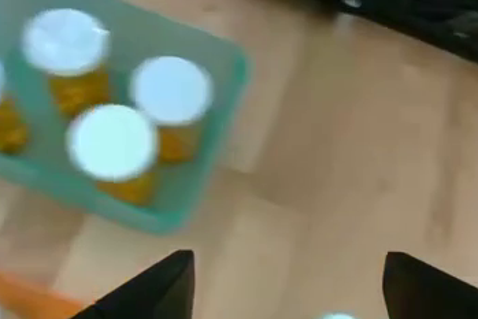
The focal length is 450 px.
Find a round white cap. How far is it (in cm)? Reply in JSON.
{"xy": [170, 85], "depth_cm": 25.7}
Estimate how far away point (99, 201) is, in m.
0.281
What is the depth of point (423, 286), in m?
0.083
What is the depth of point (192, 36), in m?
0.287
